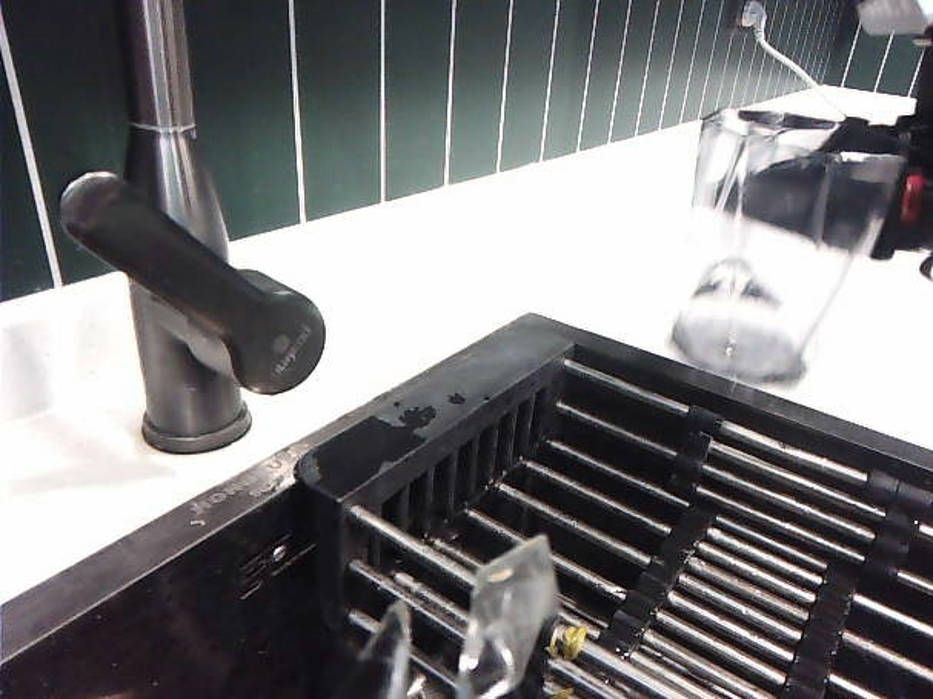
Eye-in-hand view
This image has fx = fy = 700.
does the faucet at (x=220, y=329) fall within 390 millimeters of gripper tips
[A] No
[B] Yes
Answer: B
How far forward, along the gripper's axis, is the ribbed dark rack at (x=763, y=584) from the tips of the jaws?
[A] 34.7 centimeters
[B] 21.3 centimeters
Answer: B
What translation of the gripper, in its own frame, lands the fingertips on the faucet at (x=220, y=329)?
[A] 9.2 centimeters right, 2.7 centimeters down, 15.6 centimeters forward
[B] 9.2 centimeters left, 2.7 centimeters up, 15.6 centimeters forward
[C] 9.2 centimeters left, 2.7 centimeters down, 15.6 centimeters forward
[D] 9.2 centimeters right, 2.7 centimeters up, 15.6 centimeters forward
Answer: C
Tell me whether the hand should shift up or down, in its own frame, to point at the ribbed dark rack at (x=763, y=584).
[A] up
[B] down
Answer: B
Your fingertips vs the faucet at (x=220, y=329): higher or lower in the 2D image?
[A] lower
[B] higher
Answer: A
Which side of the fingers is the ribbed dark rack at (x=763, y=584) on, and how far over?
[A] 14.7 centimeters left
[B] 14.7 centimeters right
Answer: B
